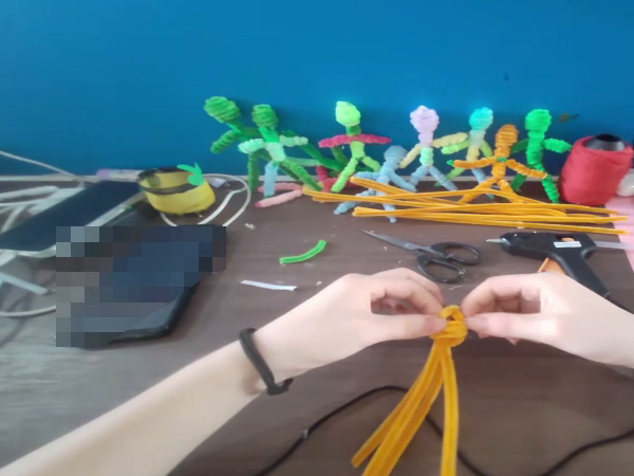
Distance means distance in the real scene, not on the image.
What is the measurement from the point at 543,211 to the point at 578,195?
0.052m

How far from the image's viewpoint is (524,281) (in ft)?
0.598

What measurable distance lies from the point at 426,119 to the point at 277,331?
31.6cm

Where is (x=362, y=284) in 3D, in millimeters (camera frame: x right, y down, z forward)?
(28, 38, 212)

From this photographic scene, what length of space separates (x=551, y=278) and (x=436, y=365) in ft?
0.335

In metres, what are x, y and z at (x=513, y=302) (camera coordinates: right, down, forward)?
(0.134, 0.061, 0.207)

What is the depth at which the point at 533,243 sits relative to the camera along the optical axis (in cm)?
27.4

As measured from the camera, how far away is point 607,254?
10.27 inches

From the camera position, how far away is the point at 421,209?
0.364 m

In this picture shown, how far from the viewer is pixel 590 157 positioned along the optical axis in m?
0.279

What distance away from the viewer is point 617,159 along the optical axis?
0.267 meters

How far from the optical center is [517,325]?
0.171m

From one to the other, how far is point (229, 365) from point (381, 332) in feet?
0.251

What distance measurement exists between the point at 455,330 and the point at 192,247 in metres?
0.276

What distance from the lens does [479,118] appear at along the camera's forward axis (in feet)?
1.117

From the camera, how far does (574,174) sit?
308 millimetres

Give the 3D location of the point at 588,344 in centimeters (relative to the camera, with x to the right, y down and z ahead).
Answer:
(14.5, 8.0, 14.7)

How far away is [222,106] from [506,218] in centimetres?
34.4
